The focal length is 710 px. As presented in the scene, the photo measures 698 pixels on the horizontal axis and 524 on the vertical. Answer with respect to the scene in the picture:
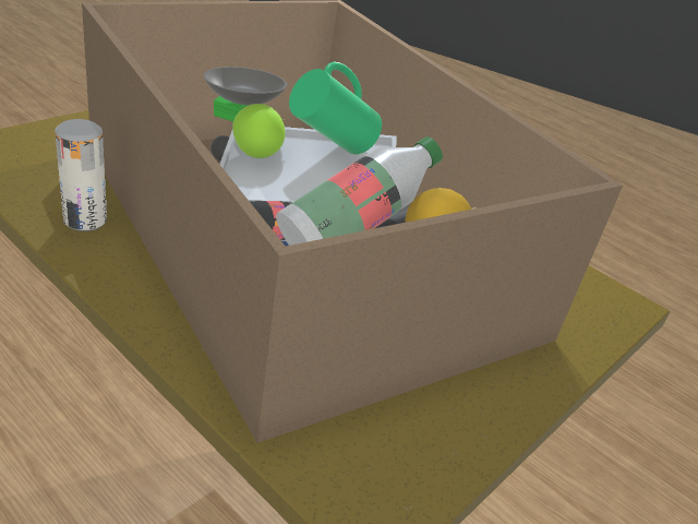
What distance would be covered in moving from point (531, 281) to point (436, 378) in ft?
0.48

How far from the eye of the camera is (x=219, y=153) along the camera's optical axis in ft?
3.51

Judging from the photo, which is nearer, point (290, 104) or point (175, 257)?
point (175, 257)

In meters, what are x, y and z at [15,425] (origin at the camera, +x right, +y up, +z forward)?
(-0.795, -0.389, 1.688)

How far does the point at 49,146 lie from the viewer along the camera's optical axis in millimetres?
1060

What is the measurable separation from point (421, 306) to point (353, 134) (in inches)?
12.52

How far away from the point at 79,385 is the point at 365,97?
1161mm

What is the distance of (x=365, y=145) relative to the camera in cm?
93.8

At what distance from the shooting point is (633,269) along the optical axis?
2690mm

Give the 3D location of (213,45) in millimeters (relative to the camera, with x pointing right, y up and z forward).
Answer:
(-203, 323, 1057)

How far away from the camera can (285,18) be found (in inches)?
42.98

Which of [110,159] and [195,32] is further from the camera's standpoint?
[195,32]

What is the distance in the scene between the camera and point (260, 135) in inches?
35.30

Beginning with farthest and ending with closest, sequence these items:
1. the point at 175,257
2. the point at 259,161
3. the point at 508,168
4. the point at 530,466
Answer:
the point at 530,466 → the point at 259,161 → the point at 508,168 → the point at 175,257

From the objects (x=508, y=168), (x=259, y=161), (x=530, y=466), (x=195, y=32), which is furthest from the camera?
(x=530, y=466)

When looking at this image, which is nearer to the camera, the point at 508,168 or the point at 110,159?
the point at 508,168

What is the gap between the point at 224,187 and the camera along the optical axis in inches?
24.38

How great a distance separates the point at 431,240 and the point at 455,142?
0.35 metres

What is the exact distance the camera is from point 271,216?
2.451 feet

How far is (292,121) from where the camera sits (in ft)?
3.97

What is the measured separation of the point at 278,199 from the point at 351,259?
312 mm

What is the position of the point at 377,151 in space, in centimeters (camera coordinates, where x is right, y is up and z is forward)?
(2.9, 11.0, 70.6)

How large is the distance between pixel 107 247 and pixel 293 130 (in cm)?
29.7
